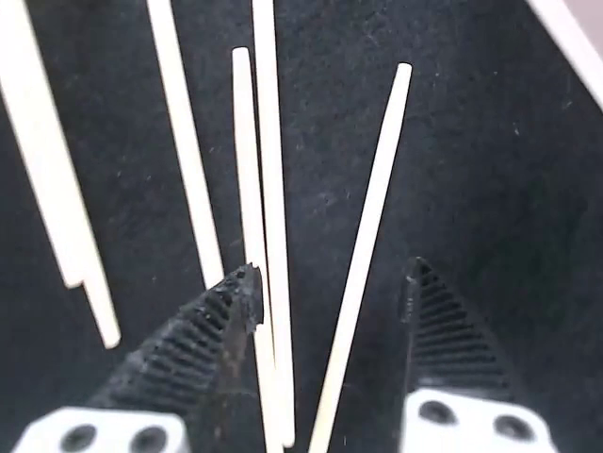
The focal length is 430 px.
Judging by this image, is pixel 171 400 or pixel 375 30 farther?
pixel 375 30

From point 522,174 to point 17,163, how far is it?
0.523ft

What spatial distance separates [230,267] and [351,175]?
5.0 cm

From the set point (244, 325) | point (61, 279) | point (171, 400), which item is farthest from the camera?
point (61, 279)

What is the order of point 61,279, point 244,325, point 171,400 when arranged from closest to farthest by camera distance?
1. point 171,400
2. point 244,325
3. point 61,279

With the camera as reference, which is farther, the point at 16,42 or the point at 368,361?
the point at 368,361

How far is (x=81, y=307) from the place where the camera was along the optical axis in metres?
0.139

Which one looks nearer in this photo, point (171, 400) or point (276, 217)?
point (171, 400)

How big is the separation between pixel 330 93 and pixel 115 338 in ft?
0.344

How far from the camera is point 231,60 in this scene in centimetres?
12.8

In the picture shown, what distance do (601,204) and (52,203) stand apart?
18.0 cm

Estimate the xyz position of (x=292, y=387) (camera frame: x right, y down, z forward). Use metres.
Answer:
(-0.001, 0.058, 0.149)

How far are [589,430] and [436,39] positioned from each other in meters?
0.158

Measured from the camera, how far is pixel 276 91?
0.428 ft

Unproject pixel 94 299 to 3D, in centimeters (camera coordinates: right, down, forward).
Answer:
(-6.5, 2.5, 13.9)

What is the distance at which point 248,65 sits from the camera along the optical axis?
12.9 centimetres

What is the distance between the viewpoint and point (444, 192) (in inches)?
5.53

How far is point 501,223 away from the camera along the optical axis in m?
0.144

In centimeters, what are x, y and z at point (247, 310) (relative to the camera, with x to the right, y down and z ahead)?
(-1.3, 2.5, 11.6)

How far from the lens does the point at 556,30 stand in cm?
13.2

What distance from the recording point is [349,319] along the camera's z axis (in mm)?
146

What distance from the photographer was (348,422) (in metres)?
0.154

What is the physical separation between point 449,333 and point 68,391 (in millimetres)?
124
